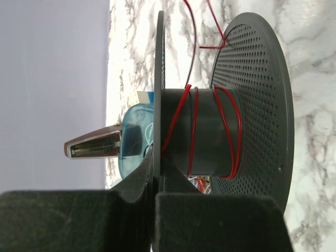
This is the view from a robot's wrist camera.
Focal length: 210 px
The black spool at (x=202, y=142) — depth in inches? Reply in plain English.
The distance between the camera and the black spool at (x=202, y=142) comes out to 6.2 inches.
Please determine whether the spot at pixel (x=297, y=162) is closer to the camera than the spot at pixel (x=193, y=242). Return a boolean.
false
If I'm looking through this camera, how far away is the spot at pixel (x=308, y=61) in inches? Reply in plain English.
In this image, the depth of the spot at pixel (x=308, y=61) is roughly 13.6 inches.
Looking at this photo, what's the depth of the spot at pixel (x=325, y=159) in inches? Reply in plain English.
The z-distance from the camera to the spot at pixel (x=325, y=159) is 13.8 inches.
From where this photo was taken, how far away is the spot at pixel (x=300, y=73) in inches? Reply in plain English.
From the lens, the spot at pixel (x=300, y=73) is about 14.0 inches away.
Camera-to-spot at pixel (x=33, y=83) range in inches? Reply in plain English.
Measured from the camera, the spot at pixel (x=33, y=83) is 21.6 inches away.
